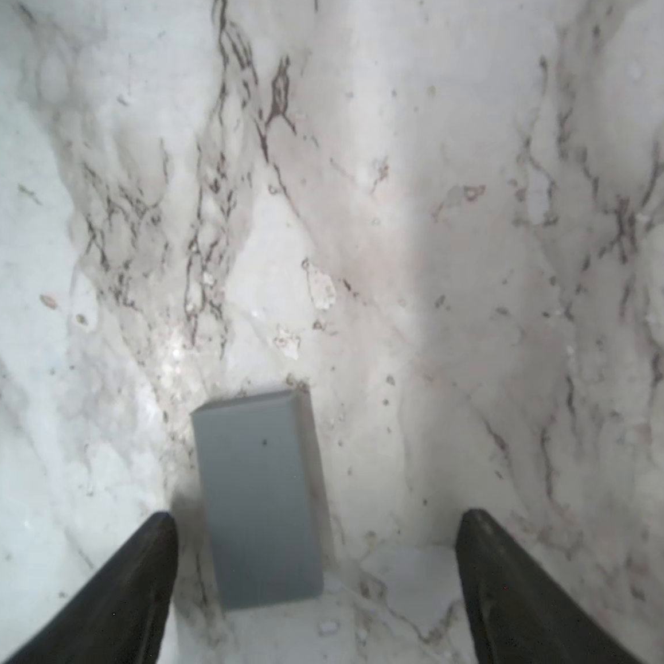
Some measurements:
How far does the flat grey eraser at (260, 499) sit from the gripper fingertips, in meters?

Approximately 0.017 m.

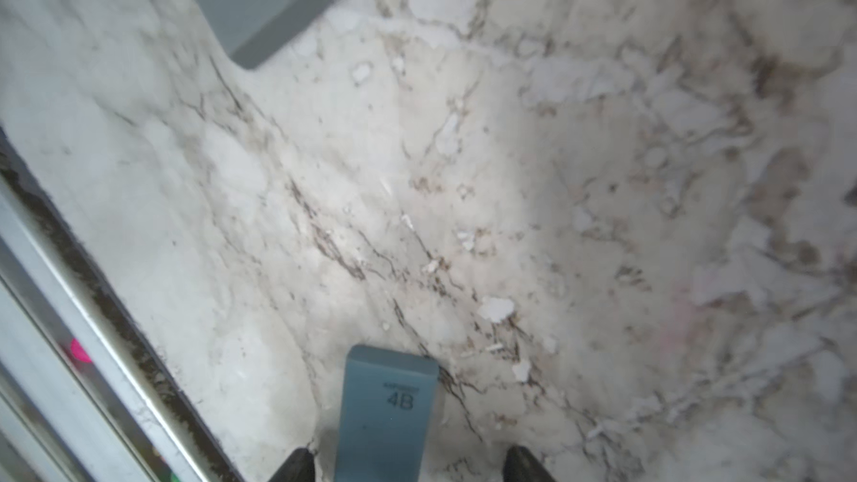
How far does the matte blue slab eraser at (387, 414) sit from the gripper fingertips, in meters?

Approximately 0.021 m.

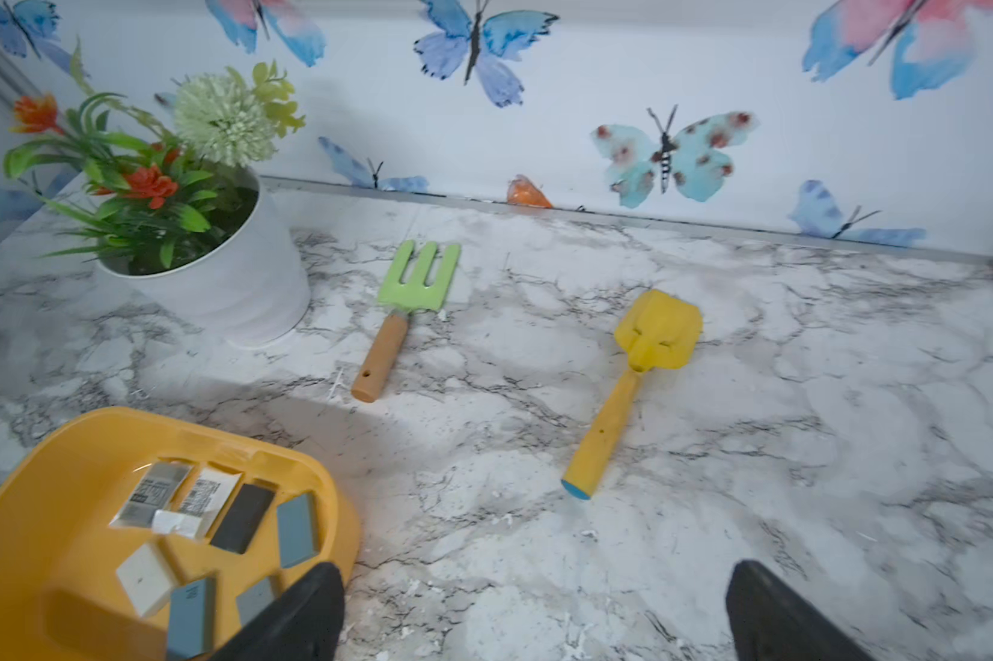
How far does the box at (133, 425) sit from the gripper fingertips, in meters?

Approximately 0.373 m.

